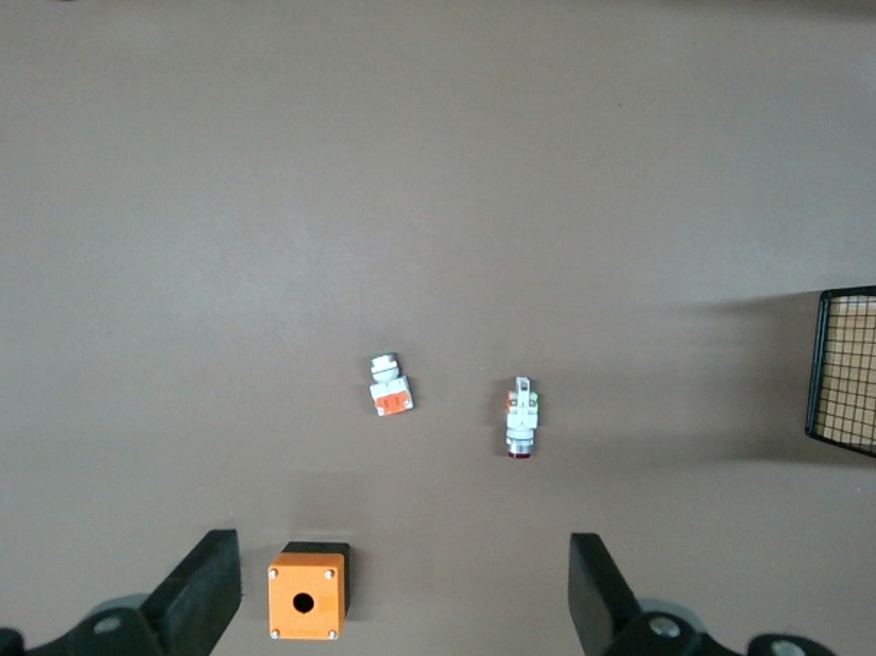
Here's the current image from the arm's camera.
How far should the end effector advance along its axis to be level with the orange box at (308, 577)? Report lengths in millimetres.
384 millimetres
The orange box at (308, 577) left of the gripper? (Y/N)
Y
